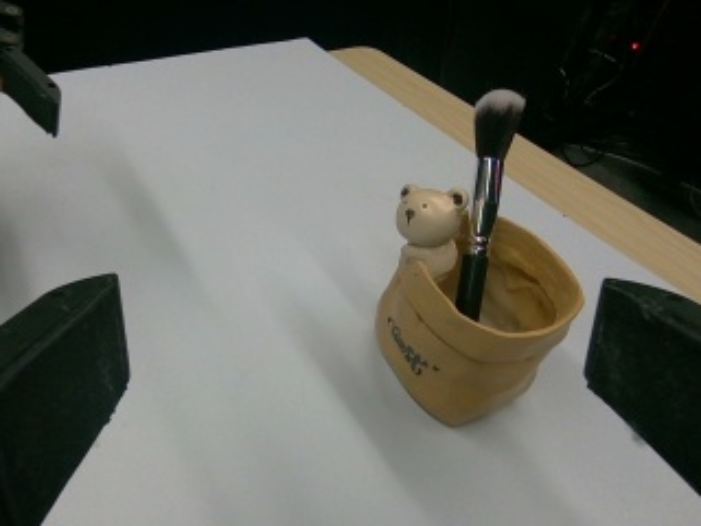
How far is the tan sack-shaped holder seen at (476, 329) from me, looking through this camera?
~189 mm
Which one is closer to the lens, the spot at pixel (296, 448) or the spot at pixel (599, 156), in this image?
the spot at pixel (296, 448)
Is the camera more than 100 mm away from the makeup brush seen at (485, 189)? Write 1 for yes and 0 for no.
1
If I drew a straight line from the tan sack-shaped holder seen at (476, 329) to the spot at pixel (316, 158), how long would it be?
~252 mm
distance from camera to the spot at pixel (207, 200)?
~344 mm
Given the spot at pixel (134, 193) and the spot at pixel (621, 371), return the one farther from the camera.
the spot at pixel (134, 193)
The spot at pixel (69, 97) is less than 200 mm from camera, true? Write 1 for yes and 0 for no.
0
Where along the depth axis is the spot at pixel (316, 158), counting from the camera?
~400 mm
